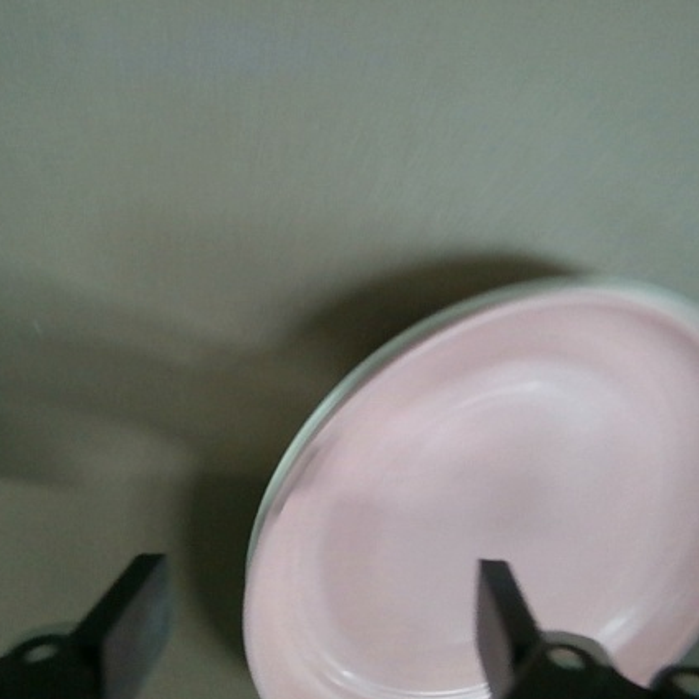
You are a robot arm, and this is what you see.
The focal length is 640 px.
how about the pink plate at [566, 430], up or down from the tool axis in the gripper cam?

up

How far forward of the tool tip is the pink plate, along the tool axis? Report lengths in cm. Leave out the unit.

5.1

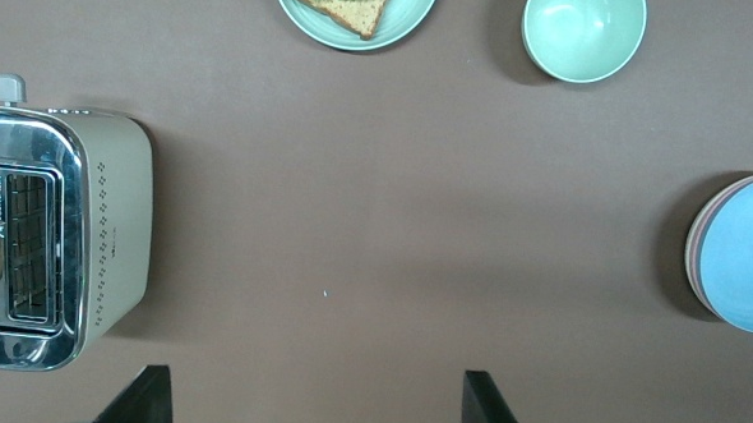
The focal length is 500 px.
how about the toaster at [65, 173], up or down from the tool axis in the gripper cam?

up

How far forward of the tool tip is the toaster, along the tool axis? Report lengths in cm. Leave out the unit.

28.2

